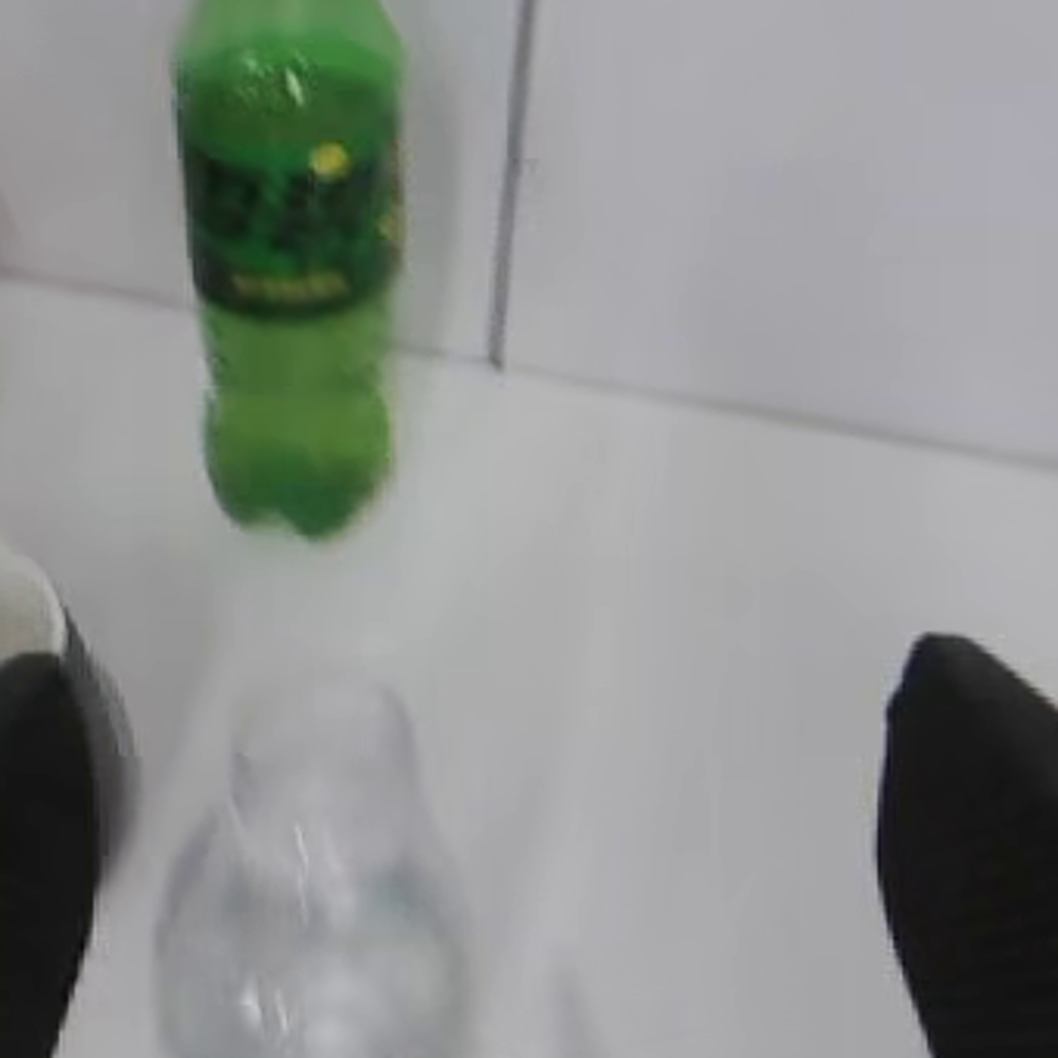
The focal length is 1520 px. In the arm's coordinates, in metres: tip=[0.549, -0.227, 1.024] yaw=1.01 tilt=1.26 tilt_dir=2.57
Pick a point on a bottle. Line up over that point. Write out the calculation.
Bottle: pixel (303, 975)
Where the gripper would land: below the picture
Gap right in the picture ~ -0.025 m
Gap up in the picture ~ 0.046 m
Picture right, in the arm's axes = (cos(yaw), sin(yaw)) = (cos(1.01), sin(1.01)) = (0.532, 0.847)
Picture up, in the arm's axes = (-sin(yaw), cos(yaw)) = (-0.847, 0.532)
Move = gap right * picture right + gap up * picture up = -0.025 * (0.532, 0.847) + 0.046 * (-0.847, 0.532) = (-0.052, 0.003) m
New position = tip + move = (0.549, -0.227) + (-0.052, 0.003) = (0.497, -0.224) m
Distance to move = sqrt((-0.052)**2 + 0.003**2) = 0.052 m
Lined up before moving (within 0.02 m)? 0.052 >= 0.02, so no
